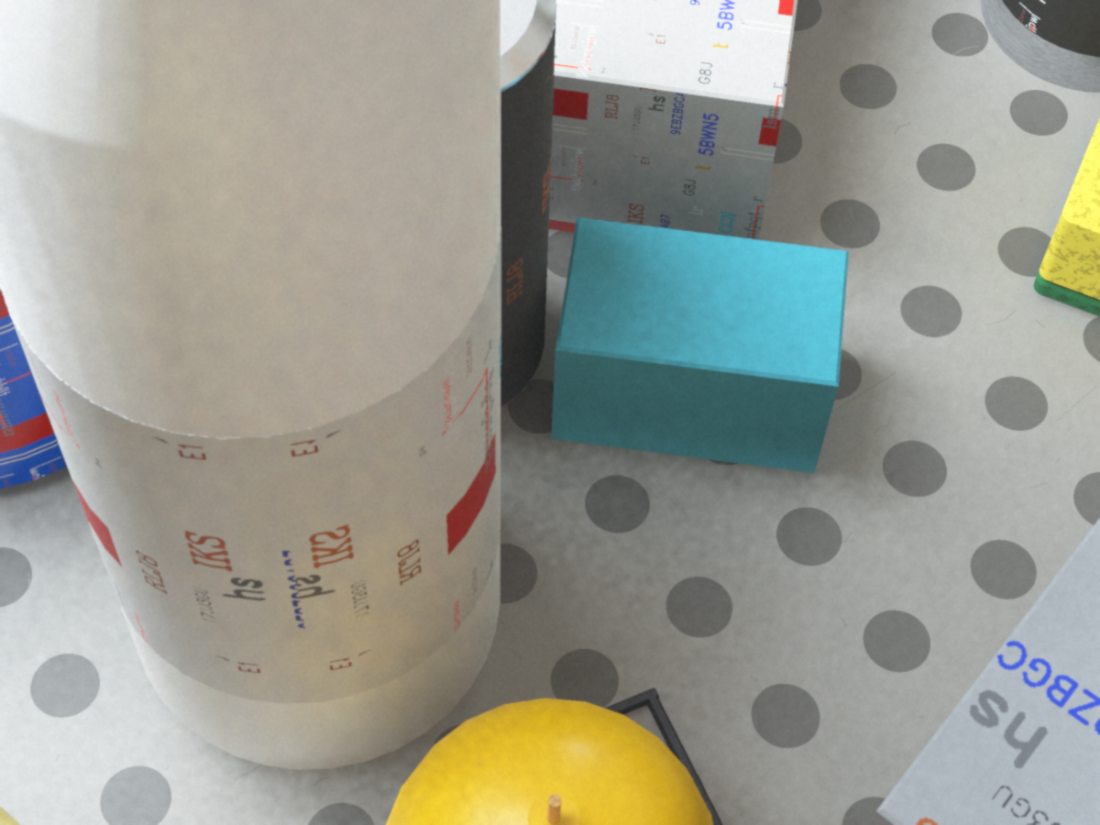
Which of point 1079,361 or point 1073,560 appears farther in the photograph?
point 1079,361

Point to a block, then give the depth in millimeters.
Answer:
(698, 345), 483 millimeters

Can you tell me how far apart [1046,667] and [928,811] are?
0.038 meters

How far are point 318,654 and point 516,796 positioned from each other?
0.050 metres

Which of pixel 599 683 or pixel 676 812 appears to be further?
pixel 599 683

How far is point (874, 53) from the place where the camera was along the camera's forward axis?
58.5cm

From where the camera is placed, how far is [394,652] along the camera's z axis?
432 mm

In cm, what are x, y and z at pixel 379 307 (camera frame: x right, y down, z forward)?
(-2.7, -1.6, 32.2)

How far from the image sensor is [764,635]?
0.494 m

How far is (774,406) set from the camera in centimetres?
49.1

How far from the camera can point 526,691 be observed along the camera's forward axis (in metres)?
0.486

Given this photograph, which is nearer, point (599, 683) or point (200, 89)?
point (200, 89)

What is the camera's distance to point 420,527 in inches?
15.50

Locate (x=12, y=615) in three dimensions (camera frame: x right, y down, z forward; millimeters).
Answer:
(-128, 48, 493)

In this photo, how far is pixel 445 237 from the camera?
324 millimetres

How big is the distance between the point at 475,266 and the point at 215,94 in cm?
8.1

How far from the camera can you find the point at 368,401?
0.343m

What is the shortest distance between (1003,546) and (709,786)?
3.82 inches
